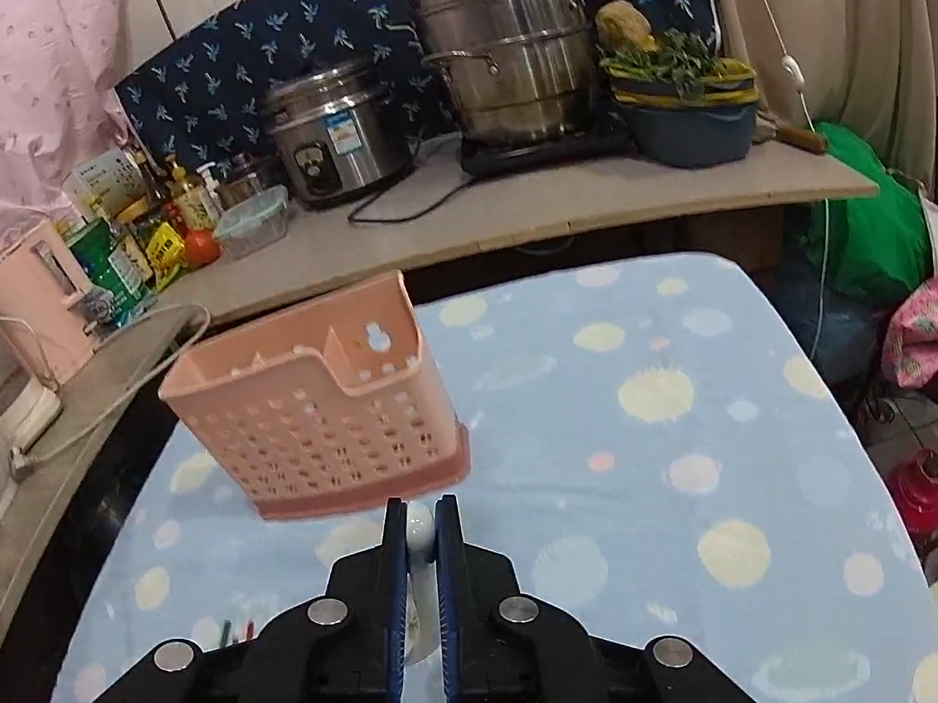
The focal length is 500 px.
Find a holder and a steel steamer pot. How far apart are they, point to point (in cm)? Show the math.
Holder: pixel (324, 407), depth ≈ 31.3 cm
Steel steamer pot: pixel (500, 47), depth ≈ 59.2 cm
Gap in the image plane ≈ 54.3 cm
Depth gap = 59.2 - 31.3 = 27.9 cm
Distance = √(gap in the image plane² + depth gap²) = √(54.3² + 27.9²) = 61.0 cm
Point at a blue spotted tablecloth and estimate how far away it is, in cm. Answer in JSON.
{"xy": [700, 495], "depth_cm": 27.9}
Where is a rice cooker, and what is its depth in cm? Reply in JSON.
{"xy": [340, 135], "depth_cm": 79.5}
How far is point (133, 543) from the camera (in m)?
0.433
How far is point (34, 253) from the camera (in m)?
0.601
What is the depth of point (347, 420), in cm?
32.2
